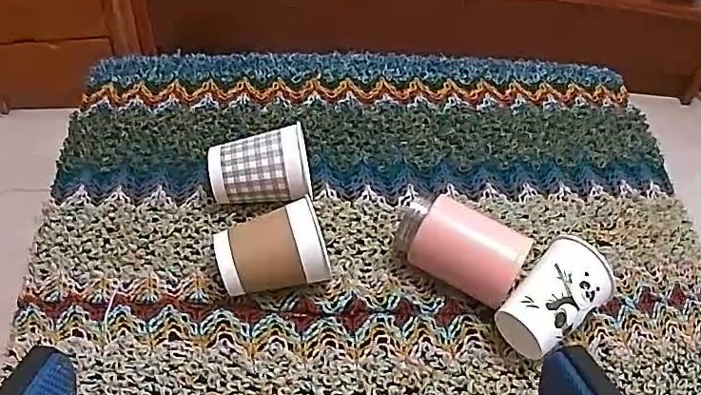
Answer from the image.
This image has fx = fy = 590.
Taking the panda cup as reference, does the pink bottle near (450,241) lie to the right or left of it in the picture?
Left.
is a 100 millimeters opening between the fingers wide enough for the pink bottle? Write 1 for yes and 0 for no.
1
